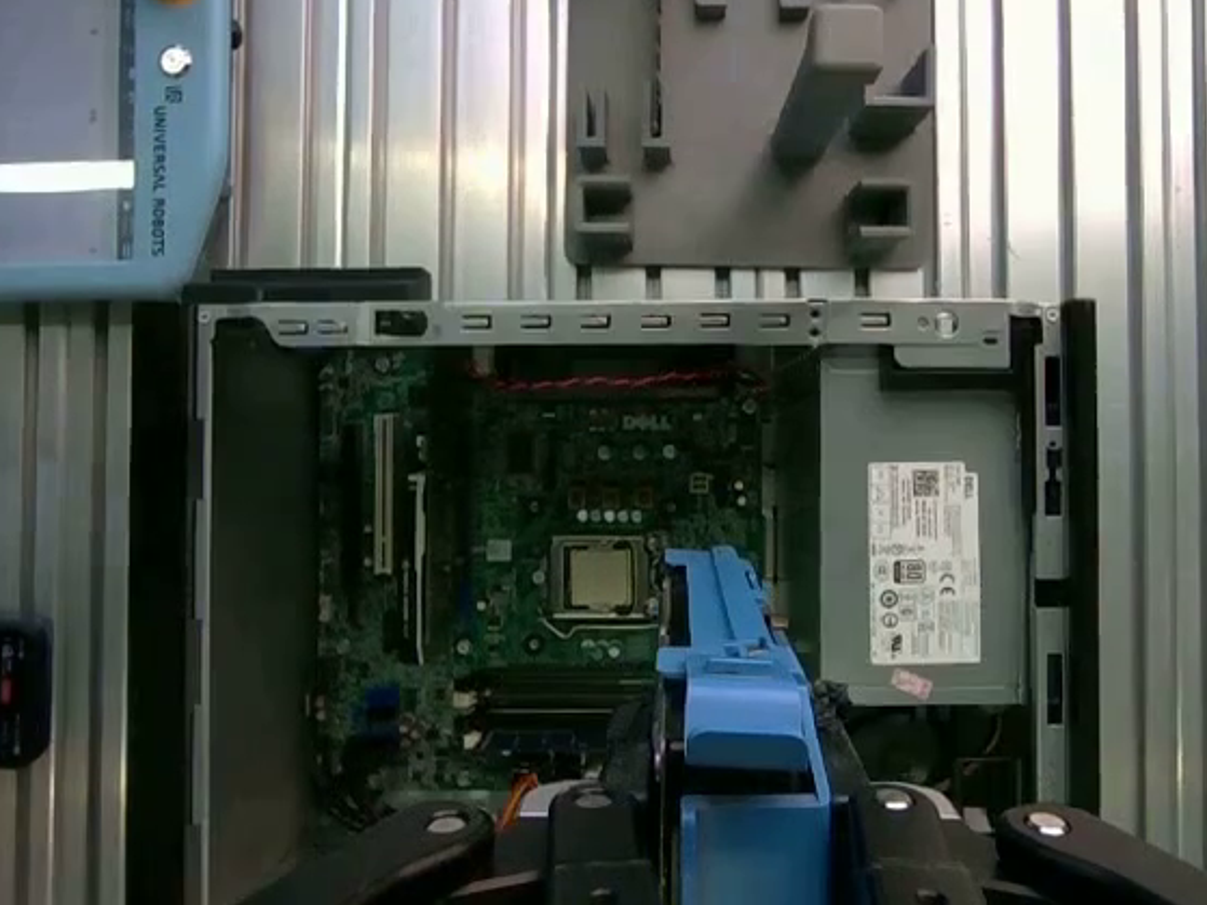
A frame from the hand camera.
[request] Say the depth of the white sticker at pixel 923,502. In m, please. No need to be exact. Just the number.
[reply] 0.33
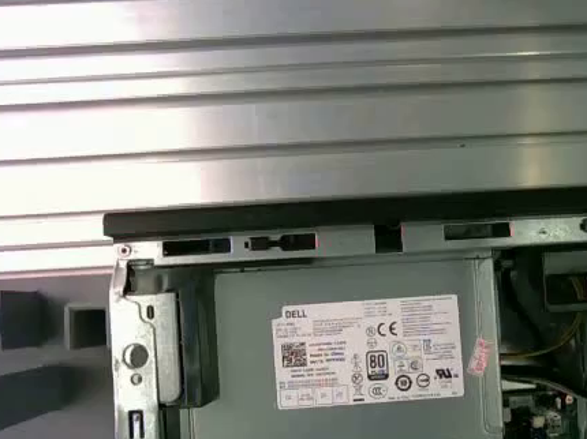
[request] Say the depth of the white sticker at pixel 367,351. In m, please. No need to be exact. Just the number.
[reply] 0.22
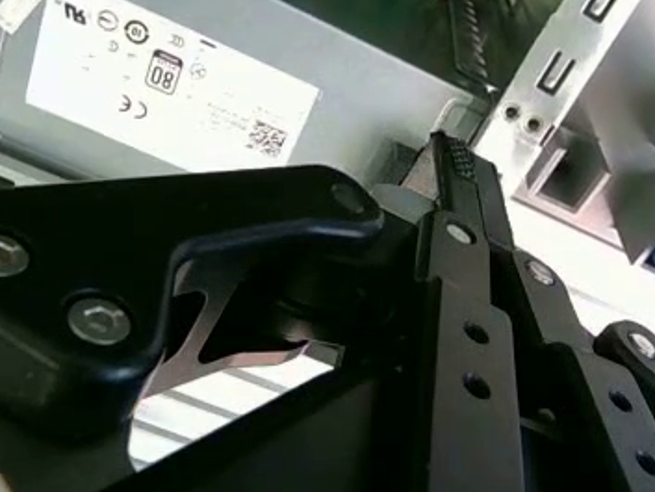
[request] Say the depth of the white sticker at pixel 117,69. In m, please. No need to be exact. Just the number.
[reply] 0.21
